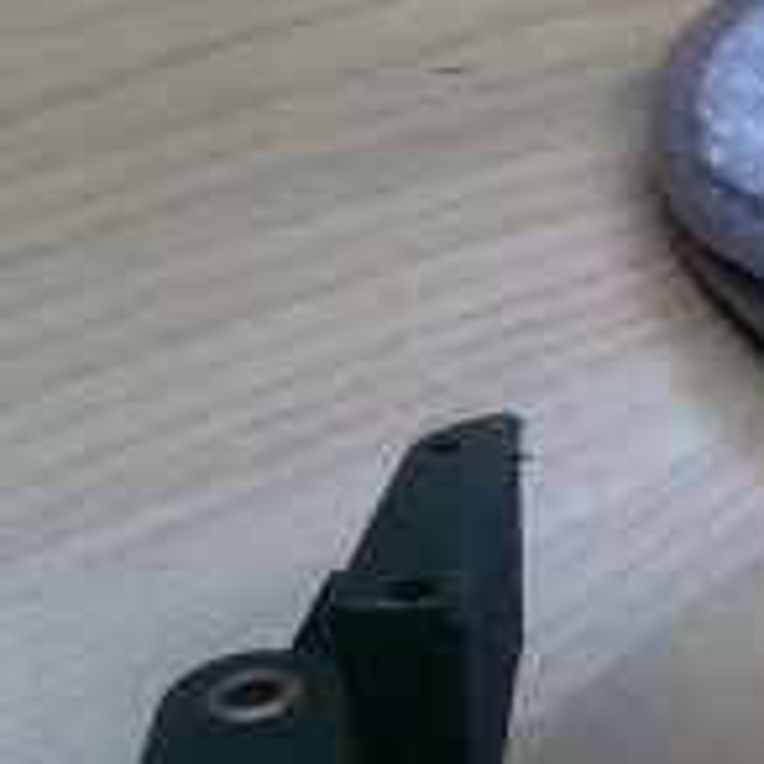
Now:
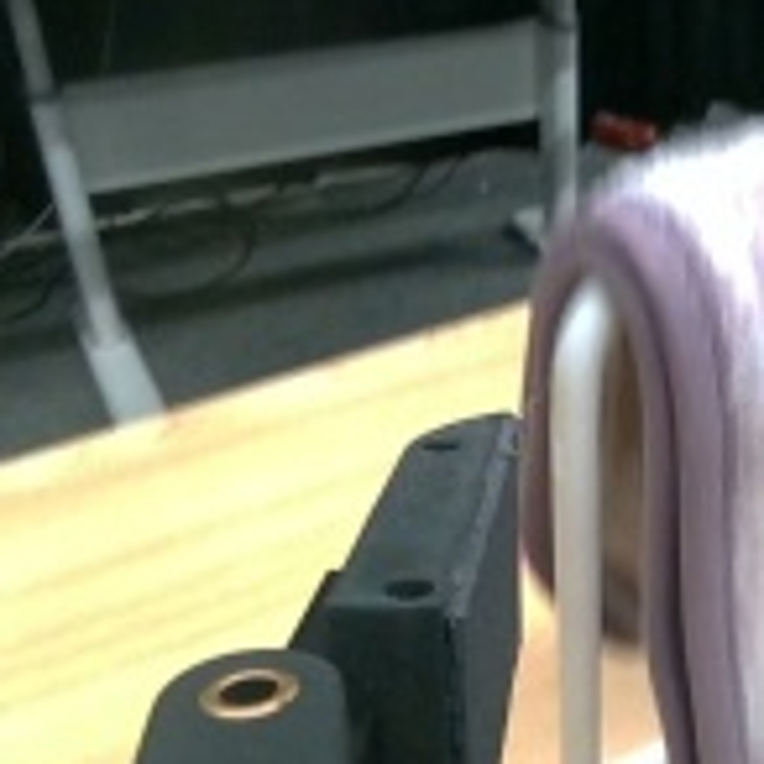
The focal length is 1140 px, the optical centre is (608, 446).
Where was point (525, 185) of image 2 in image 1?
out of view
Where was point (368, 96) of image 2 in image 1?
out of view
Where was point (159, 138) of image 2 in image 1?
out of view
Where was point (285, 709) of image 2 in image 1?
on the gripper
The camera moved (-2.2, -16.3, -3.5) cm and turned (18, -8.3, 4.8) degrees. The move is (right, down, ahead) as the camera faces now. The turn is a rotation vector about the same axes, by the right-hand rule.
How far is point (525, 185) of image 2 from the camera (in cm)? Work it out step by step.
Same point in image 1: out of view, so can't triangulate
Depth by eye ≈ 218.1 cm
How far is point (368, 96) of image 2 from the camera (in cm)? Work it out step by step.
Same point in image 1: out of view, so can't triangulate
Depth by eye ≈ 169.2 cm
